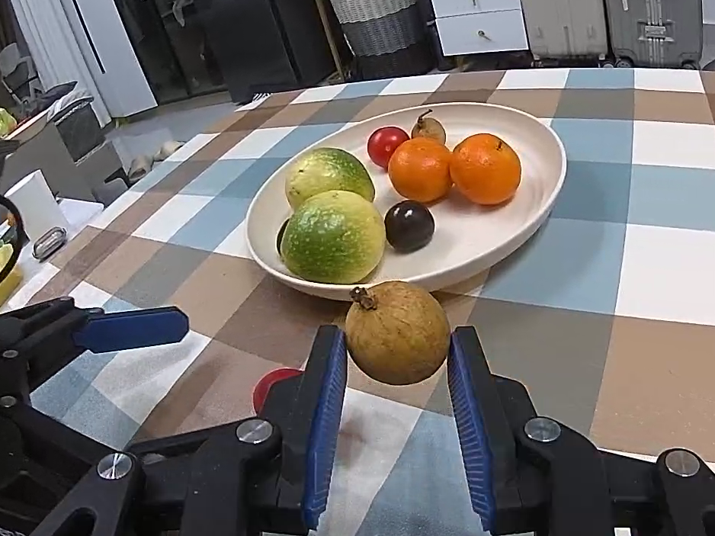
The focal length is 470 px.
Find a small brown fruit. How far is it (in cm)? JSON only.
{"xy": [396, 329], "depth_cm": 11.3}
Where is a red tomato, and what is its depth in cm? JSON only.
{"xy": [379, 144], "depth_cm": 32.1}
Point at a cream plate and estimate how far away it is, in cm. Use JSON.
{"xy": [472, 236], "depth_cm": 25.1}
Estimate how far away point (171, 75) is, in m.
2.578
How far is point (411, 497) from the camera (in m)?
0.147
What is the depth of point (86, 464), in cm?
9.4
